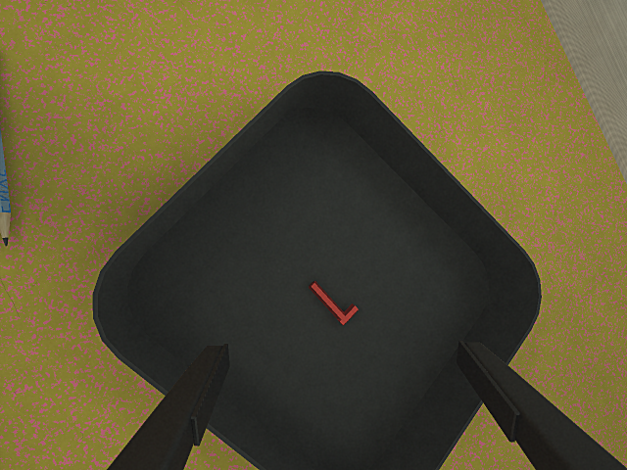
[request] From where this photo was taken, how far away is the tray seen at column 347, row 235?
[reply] Approx. 24.0 cm.
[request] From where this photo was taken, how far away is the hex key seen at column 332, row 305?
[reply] Approx. 22.9 cm.
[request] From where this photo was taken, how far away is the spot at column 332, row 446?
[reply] Approx. 22.9 cm.
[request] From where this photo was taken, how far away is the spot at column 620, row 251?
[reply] Approx. 30.2 cm.
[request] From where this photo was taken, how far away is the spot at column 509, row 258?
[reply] Approx. 23.5 cm.
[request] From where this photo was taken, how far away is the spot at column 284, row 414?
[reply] Approx. 22.3 cm.
